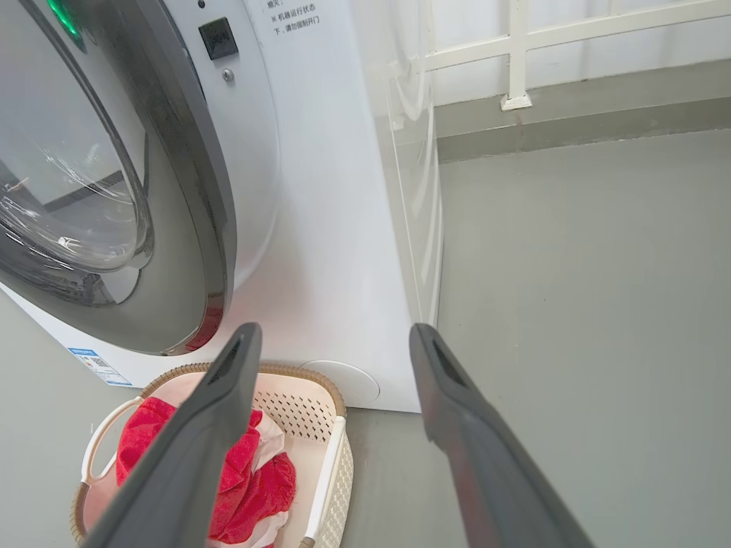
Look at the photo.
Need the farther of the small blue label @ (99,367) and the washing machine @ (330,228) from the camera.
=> small blue label
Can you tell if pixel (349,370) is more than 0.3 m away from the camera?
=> Yep
